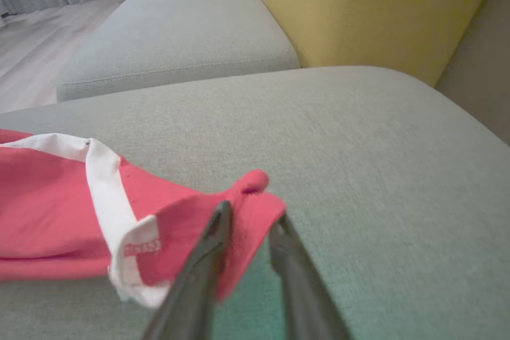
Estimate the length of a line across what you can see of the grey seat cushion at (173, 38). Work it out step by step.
Real span ≈ 49.5 cm
Edge pixels: (75, 53), (277, 24)
Apparent span = sqrt((277 - 75)^2 + (53 - 24)^2) = 204 px
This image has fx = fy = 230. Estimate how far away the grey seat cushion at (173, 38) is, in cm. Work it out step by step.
Depth = focal length * real span / apparent span = 230 * 49.5 / 204 = 55.8 cm
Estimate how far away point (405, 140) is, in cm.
23.7
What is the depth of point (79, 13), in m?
2.241
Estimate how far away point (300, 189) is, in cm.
19.8
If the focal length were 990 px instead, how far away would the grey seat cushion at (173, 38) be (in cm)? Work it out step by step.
Depth = focal length * real span / apparent span = 990 * 49.5 / 204 = 240.2 cm
